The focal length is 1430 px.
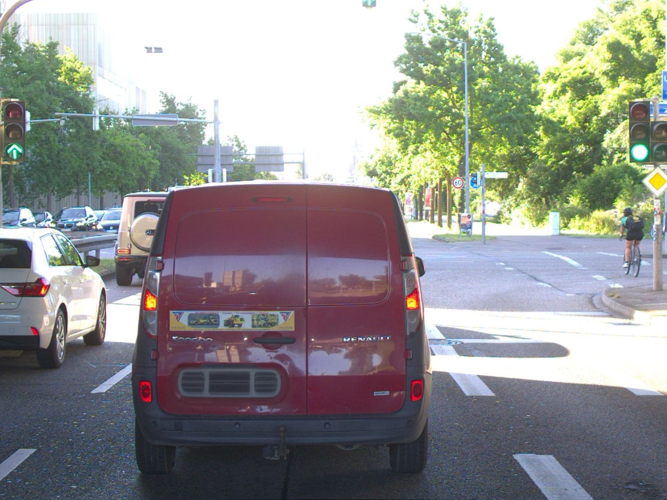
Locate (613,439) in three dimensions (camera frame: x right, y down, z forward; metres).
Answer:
(1.98, 1.33, 10.13)

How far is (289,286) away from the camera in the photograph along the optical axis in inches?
309

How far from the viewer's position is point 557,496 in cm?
806

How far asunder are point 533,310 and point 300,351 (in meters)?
15.7

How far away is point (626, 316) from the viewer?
2212cm

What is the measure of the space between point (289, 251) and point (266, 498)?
1.38 meters

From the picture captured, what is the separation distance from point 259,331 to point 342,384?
0.54 metres

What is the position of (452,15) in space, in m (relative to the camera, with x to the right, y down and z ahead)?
(6.32, -12.36, 75.63)

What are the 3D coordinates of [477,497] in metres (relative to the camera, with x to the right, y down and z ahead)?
(0.81, 1.39, 8.04)

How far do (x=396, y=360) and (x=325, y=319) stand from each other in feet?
1.49

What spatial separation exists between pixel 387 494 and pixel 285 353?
1.00m

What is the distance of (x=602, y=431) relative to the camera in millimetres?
10548

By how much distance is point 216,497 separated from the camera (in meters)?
7.99

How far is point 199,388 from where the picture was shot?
7834 millimetres

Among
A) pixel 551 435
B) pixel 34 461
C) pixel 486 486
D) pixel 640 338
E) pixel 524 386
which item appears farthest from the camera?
pixel 640 338

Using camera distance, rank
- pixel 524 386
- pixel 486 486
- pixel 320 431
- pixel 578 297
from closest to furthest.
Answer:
pixel 320 431 < pixel 486 486 < pixel 524 386 < pixel 578 297

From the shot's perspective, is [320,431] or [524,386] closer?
[320,431]

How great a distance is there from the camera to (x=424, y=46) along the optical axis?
72.8m

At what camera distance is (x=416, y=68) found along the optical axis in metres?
73.8

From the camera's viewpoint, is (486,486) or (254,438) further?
(486,486)

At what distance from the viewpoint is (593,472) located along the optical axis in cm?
874

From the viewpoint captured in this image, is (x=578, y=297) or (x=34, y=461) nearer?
(x=34, y=461)

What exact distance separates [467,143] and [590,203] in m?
8.23
